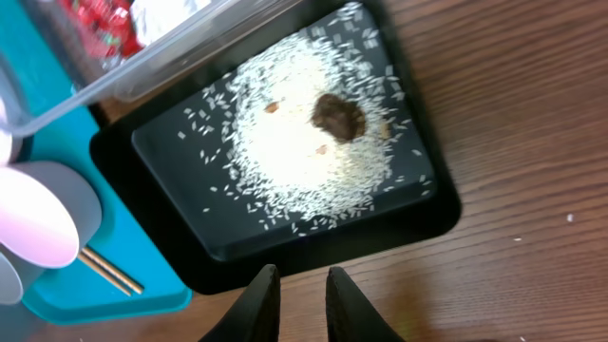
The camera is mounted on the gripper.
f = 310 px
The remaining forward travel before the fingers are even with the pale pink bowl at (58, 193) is 18.3cm.
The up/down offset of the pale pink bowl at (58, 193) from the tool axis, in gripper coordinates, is 7.1cm down.
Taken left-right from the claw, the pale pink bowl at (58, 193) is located 23.4cm left.
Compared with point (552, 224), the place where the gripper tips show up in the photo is lower.
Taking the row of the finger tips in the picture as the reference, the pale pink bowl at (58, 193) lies above it.
